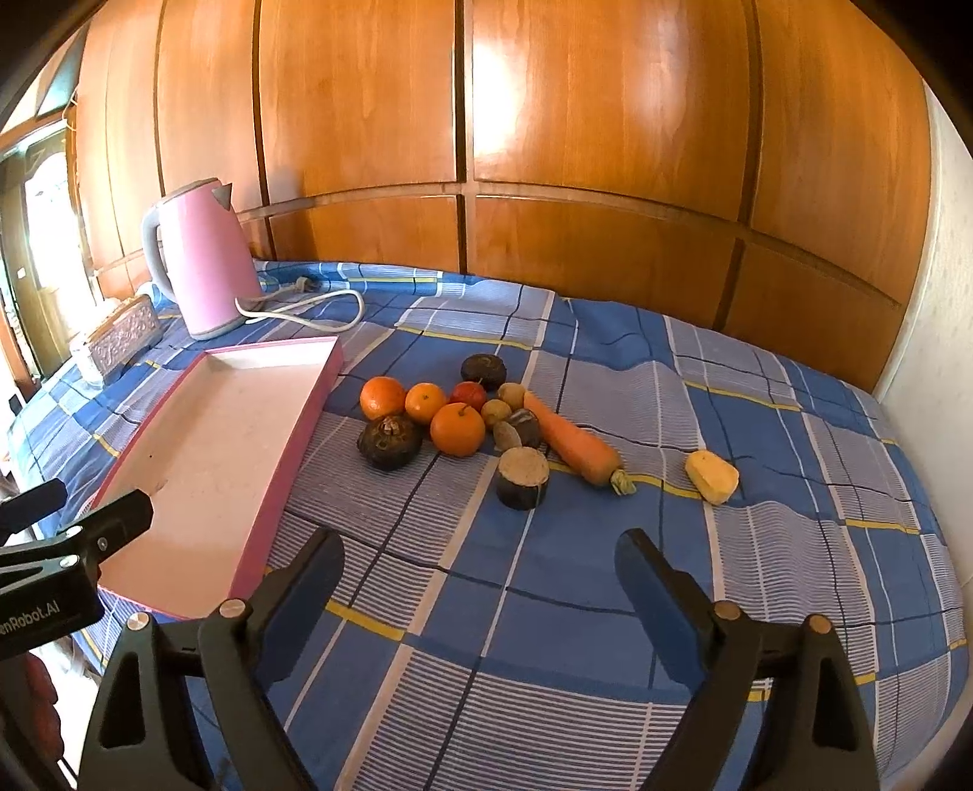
Q1. Tell me: is the pink kettle closer to or farther from the camera than the pink-rimmed white tray at (218, 454)?
A1. farther

Q2. With the dark wrinkled round fruit at (390, 440) as the destination, does the pink kettle travel closer to the camera or farther from the camera?
A2. closer

Q3. To reach the carrot, which way would the dark wrinkled round fruit at (390, 440) need to slide across the image, right or left?
A3. right

Q4. The yellow chunk is the destination. Which way should the dark wrinkled round fruit at (390, 440) be pushed: left or right?
A4. right

Q5. Given a maximum jaw aperture of 9.2 centimeters, is the dark wrinkled round fruit at (390, 440) too wide to be grasped between the jaws? (yes/no)
A5. no

Q6. As the image shows it, is the pink kettle left or right of the yellow chunk?
A6. left

Q7. Keeping the yellow chunk where it is, which way must the pink-rimmed white tray at (218, 454) be moved to reach it, right or left?
A7. right

Q8. Moving the yellow chunk so it sits at the pink kettle: farther from the camera, or closer to the camera?
A8. farther

